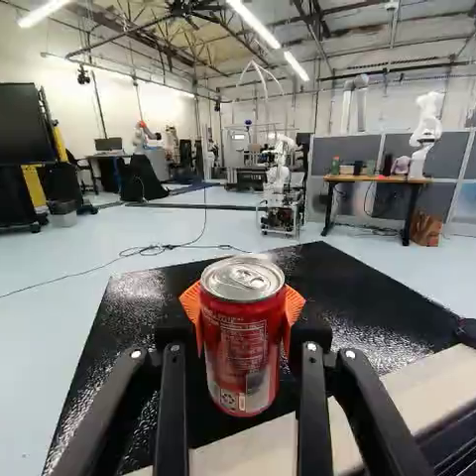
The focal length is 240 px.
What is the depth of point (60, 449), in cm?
18.9
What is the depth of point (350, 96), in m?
2.998
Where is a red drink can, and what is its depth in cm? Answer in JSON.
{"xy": [242, 348], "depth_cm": 15.0}
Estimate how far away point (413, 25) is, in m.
5.866
